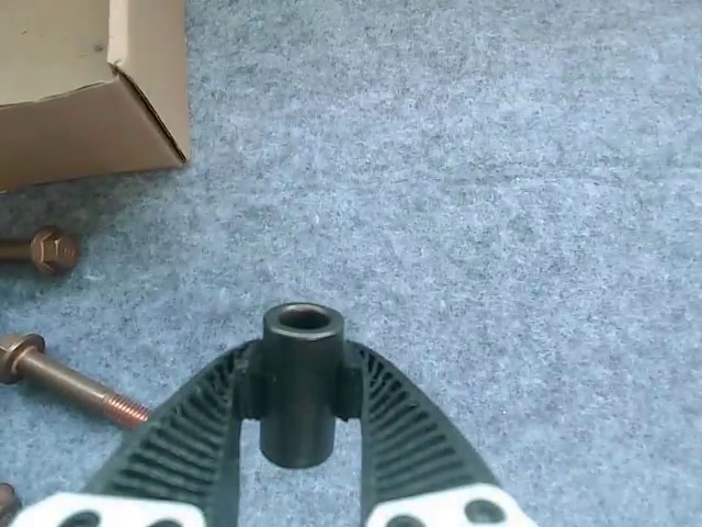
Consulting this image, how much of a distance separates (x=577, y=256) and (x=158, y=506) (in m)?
0.181

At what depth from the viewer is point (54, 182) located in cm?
22.1

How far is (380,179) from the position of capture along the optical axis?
216mm

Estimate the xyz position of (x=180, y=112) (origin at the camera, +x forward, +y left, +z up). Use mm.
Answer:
(214, 77, 65)

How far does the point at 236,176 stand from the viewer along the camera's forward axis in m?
0.219

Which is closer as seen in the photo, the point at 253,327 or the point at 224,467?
the point at 224,467

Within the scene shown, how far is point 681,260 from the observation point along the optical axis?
0.662 ft

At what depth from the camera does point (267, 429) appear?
0.382ft

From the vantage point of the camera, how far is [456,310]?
0.652 ft

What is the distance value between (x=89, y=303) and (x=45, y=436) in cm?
5.3

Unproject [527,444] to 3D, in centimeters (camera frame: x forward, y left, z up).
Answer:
(18.3, -6.2, -6.7)

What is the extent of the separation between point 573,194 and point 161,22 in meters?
0.186

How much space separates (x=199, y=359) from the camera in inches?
7.78

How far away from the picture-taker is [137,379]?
0.196 meters

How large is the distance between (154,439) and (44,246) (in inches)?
5.77

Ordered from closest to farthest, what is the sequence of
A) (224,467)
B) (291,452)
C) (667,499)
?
1. (224,467)
2. (291,452)
3. (667,499)

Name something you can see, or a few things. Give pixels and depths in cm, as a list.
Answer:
- black sleeve (298, 384): 11.0 cm

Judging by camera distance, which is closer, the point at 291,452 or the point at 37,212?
the point at 291,452
